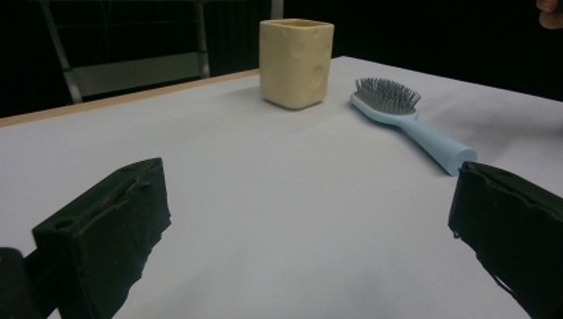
Was the camera aimed too far right to have the light blue hairbrush centred?
=> no
Project the centers of the light blue hairbrush and the pale yellow square cup onto the image's horizontal axis. Which end of the resulting interval, left or right, comes from the light blue hairbrush?
=> right
Cropping in from just one edge, from which edge, top or bottom, would the pale yellow square cup survive longer than the light blue hairbrush?
=> bottom
Suppose a haze effect is added that grows stronger toward the top of the picture; which of the pale yellow square cup or the light blue hairbrush looks hazier?
=> the pale yellow square cup
